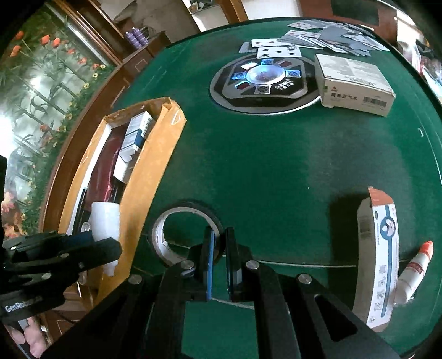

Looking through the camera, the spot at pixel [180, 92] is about 28.5 centimetres away.
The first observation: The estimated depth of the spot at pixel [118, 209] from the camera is 12.4 centimetres.
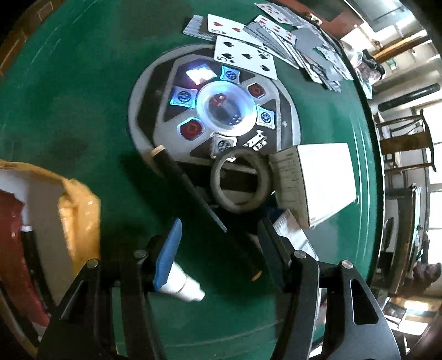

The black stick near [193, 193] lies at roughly 12.3 centimetres from the camera.
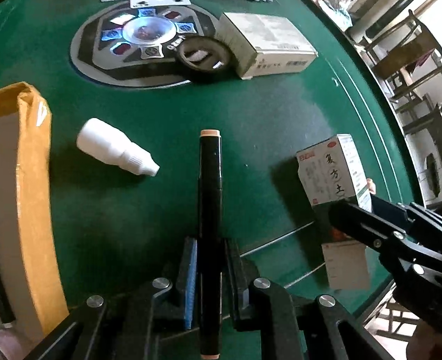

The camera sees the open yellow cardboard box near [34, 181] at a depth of 10.8 centimetres.
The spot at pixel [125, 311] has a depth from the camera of 6.4 centimetres.
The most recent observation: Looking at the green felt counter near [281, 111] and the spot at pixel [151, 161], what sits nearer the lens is the spot at pixel [151, 161].
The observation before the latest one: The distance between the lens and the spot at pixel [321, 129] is 18.5 centimetres.
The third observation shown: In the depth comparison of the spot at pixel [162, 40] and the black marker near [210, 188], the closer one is the black marker near [210, 188].
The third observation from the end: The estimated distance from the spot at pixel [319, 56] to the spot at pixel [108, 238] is 30.4 centimetres.
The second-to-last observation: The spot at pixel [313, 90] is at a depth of 19.2 centimetres.
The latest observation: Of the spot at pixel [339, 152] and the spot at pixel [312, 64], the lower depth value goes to the spot at pixel [339, 152].
